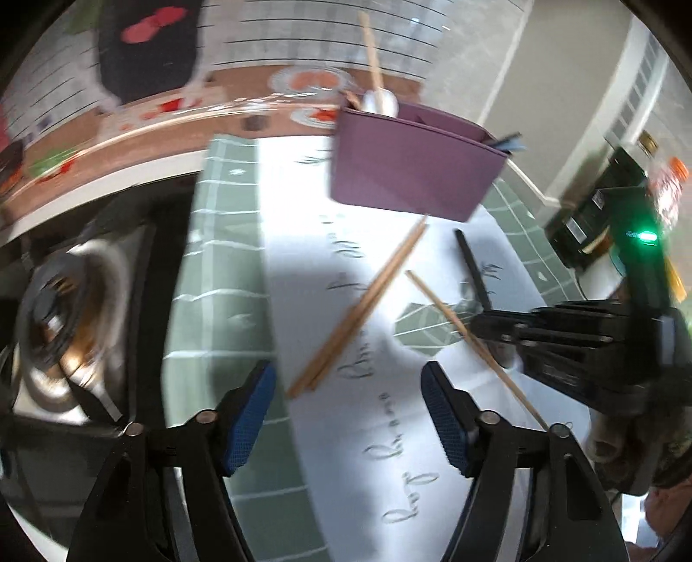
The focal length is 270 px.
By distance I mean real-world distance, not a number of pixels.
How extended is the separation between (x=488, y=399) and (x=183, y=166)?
42.5cm

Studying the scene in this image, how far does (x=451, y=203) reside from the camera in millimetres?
275

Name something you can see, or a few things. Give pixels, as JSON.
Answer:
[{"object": "tiled wall", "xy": [302, 26]}]

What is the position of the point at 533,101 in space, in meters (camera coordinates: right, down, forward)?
(0.295, -0.301, 0.258)

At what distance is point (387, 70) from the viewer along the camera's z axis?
282mm

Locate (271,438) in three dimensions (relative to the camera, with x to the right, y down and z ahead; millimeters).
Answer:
(-46, 89, 141)

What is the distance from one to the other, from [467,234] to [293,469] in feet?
0.964

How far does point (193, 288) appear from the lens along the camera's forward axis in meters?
0.176

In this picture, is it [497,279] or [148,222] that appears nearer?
[148,222]

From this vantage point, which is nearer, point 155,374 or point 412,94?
point 155,374

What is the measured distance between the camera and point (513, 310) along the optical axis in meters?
0.241

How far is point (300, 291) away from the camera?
0.208 meters

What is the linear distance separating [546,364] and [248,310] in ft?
0.626

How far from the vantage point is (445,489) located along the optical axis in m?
0.140

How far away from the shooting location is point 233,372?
15.4 centimetres

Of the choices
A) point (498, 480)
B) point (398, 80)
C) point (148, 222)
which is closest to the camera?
point (498, 480)

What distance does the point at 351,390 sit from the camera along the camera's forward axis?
172mm

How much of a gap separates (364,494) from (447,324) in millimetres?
151
